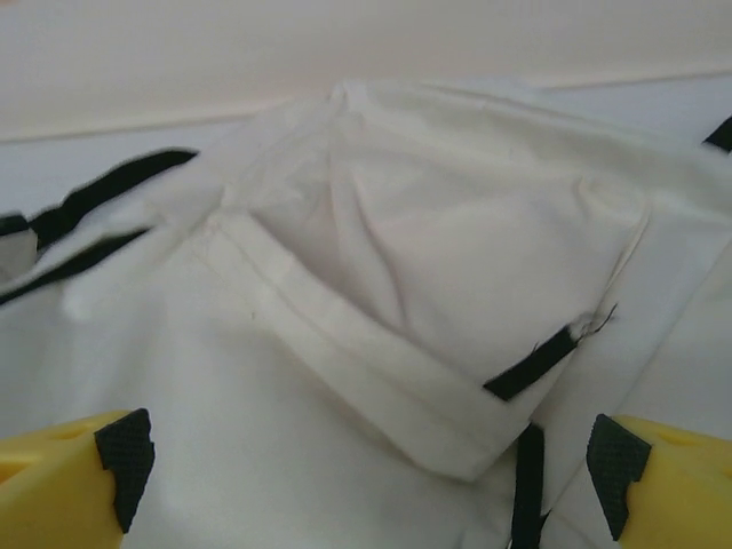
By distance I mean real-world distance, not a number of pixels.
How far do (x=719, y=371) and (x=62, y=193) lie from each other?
0.492 metres

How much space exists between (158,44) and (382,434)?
16.56 inches

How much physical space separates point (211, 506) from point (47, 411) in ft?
0.346

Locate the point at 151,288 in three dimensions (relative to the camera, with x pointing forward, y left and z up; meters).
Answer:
(0.273, 0.130, -0.009)

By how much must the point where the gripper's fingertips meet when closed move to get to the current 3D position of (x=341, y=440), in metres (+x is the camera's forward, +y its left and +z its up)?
(0.106, 0.011, -0.041)

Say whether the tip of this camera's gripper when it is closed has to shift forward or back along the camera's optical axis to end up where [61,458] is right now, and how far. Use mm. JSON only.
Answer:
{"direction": "back", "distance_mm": 24}

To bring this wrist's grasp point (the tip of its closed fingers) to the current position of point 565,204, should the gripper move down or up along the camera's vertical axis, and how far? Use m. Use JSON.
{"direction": "up", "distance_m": 0.074}

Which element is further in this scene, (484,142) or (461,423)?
(484,142)

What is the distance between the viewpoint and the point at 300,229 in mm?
277

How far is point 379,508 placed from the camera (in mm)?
182

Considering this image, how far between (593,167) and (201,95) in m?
0.381

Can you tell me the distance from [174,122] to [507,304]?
0.400 metres

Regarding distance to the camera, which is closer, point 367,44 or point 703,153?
point 703,153

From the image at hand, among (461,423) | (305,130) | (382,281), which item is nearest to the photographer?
(461,423)

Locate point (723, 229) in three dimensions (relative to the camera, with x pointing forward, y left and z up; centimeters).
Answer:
(23.9, -19.3, 2.4)

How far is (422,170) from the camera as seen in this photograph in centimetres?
29.9

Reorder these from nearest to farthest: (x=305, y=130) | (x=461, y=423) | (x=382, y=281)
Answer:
1. (x=461, y=423)
2. (x=382, y=281)
3. (x=305, y=130)

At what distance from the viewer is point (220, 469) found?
0.199 meters

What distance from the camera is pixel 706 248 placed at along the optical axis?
0.240 metres

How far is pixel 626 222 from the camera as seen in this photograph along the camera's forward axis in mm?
250

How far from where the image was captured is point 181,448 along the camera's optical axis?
207mm

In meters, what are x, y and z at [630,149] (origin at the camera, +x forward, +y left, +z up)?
(0.240, -0.144, 0.067)

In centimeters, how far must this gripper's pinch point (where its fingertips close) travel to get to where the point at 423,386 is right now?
9.5

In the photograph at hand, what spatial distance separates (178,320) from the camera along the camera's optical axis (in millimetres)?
256

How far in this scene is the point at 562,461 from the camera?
187mm

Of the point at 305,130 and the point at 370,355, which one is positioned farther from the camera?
the point at 305,130

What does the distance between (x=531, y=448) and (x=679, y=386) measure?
0.273ft
